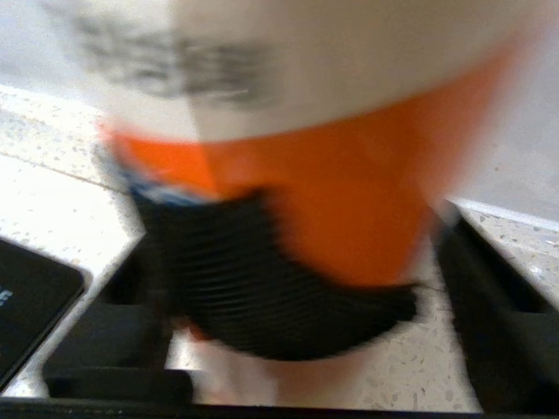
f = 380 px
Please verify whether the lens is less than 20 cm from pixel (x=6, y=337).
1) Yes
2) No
1
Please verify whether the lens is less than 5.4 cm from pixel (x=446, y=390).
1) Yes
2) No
2
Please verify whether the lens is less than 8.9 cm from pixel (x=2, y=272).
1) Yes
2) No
2
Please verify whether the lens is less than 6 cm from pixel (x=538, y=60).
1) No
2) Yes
1
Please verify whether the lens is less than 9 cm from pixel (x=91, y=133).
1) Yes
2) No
2
